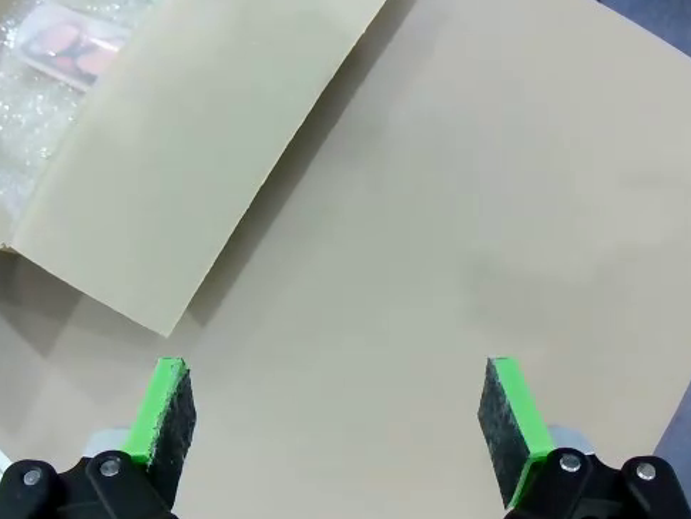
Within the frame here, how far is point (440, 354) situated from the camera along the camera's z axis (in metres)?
0.34

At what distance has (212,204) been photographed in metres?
0.33

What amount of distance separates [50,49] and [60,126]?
9.4 cm

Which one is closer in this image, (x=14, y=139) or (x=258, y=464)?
(x=258, y=464)

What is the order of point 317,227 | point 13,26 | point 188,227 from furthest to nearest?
point 13,26
point 317,227
point 188,227

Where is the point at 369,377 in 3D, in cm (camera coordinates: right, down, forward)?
(1.7, 8.1, 34.7)

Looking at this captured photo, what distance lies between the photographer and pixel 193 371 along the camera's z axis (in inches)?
14.29

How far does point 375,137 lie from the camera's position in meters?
0.37

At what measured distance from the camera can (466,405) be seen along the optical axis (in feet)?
1.10

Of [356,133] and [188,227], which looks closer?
[188,227]

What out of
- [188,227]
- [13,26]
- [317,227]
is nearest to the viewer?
[188,227]

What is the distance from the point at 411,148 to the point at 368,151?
0.03 meters

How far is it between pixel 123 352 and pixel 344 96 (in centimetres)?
26.0

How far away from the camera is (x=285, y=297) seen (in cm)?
36.0

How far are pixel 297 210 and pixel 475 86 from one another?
6.37 inches

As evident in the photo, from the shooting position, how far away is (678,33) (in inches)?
40.72

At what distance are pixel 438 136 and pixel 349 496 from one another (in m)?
0.27

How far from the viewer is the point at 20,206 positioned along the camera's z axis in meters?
0.38

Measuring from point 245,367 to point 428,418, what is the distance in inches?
5.24

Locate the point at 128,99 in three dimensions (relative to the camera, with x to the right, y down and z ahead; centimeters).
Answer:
(-13.7, -10.1, 29.6)

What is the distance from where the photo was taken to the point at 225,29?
1.011 feet

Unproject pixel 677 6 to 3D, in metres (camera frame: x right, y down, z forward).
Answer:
(0.881, -0.664, 1.042)
